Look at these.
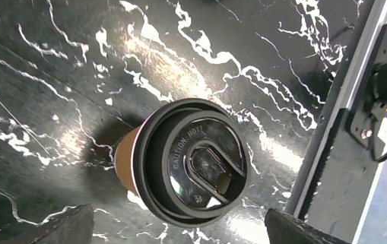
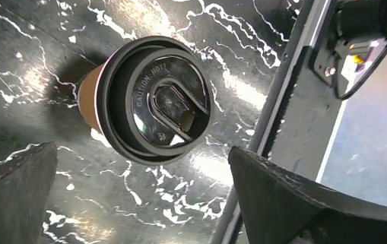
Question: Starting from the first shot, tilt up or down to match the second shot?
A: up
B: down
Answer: B

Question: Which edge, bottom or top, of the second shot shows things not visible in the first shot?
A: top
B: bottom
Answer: B

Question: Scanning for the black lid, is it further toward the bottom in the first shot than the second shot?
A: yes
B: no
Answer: A

